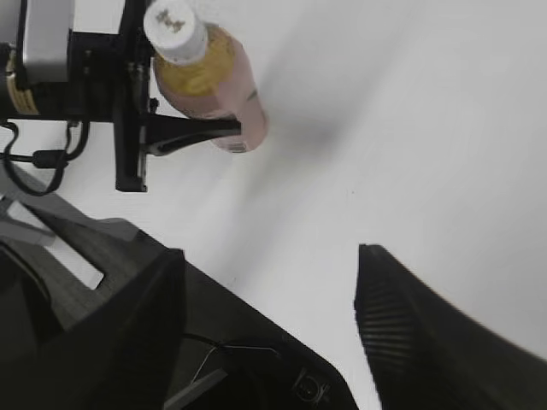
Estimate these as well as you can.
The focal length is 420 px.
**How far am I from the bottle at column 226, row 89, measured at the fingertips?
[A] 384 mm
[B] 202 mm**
B

